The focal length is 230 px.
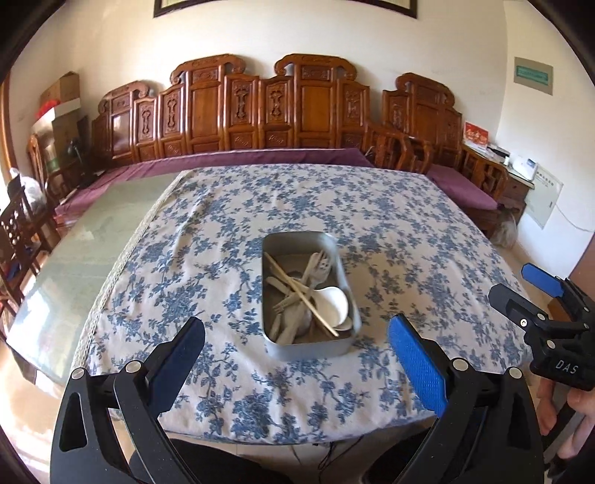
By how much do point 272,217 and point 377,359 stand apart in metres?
0.377

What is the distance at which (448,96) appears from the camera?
111.5 centimetres

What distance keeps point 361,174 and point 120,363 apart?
2.808ft

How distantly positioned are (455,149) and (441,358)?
190.4 centimetres

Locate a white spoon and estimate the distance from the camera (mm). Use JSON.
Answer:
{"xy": [333, 302], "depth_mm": 313}

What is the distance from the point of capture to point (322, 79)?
1120mm

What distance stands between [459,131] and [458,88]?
0.383 metres

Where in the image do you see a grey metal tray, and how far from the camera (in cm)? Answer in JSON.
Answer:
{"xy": [272, 248], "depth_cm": 40.6}

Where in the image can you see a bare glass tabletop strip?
(74,253)

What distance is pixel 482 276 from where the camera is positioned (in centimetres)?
40.3

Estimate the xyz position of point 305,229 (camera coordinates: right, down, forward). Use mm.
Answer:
(19, -53, 498)

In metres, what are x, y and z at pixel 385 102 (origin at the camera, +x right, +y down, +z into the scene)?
(0.583, -0.999, 1.200)

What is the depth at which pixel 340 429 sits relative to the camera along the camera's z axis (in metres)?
0.210

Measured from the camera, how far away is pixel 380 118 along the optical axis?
1.291 m

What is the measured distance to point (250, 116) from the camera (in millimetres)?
1218

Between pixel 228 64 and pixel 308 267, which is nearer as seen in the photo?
pixel 308 267

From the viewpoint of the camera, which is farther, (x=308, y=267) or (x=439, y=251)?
(x=439, y=251)

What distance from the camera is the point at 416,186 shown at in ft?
2.412

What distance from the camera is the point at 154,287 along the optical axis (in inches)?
13.98

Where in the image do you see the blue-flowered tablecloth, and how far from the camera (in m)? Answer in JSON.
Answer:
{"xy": [223, 238], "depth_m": 0.464}

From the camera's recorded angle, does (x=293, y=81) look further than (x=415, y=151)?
Yes
